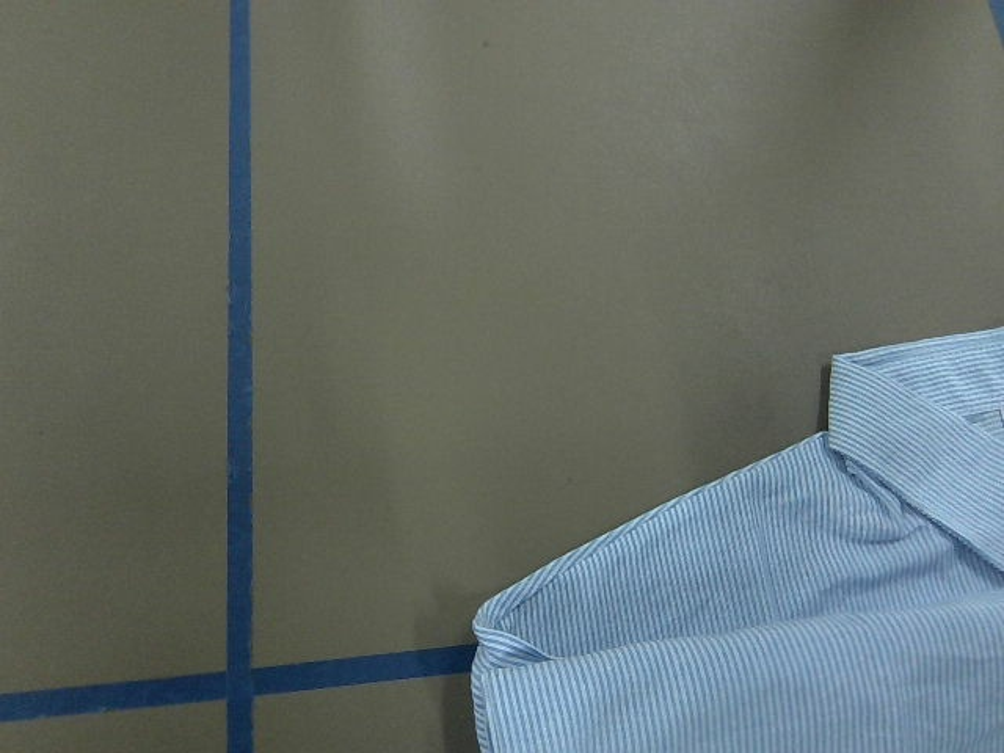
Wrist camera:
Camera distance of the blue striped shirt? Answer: 29.4 centimetres
